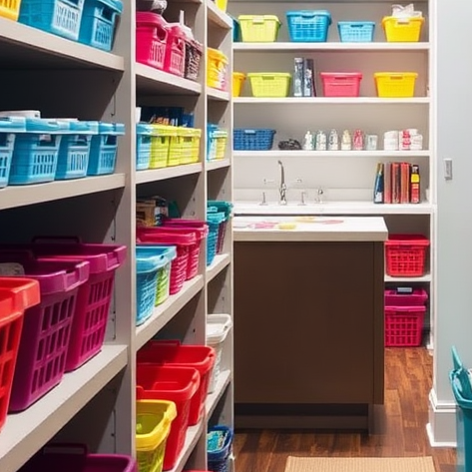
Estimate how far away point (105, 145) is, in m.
1.838
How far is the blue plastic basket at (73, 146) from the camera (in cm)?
165.8
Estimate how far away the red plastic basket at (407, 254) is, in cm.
591.0
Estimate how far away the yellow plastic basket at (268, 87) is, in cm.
586.7
